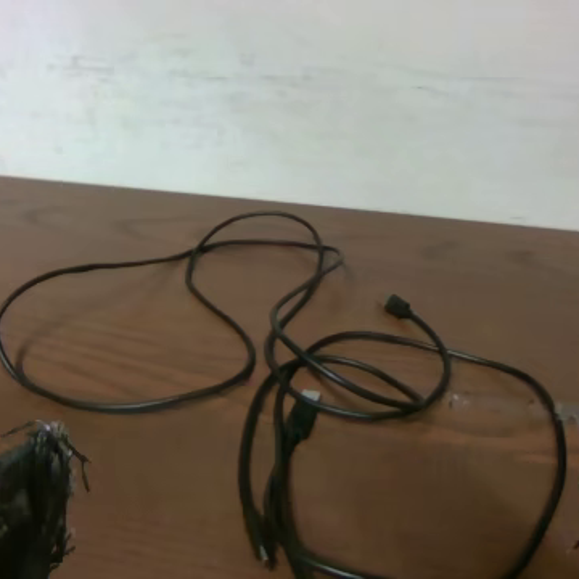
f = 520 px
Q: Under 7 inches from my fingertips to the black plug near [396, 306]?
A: no
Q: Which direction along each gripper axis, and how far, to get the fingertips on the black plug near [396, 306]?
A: 2.5 inches to the right; 4.8 inches down; 12.3 inches forward
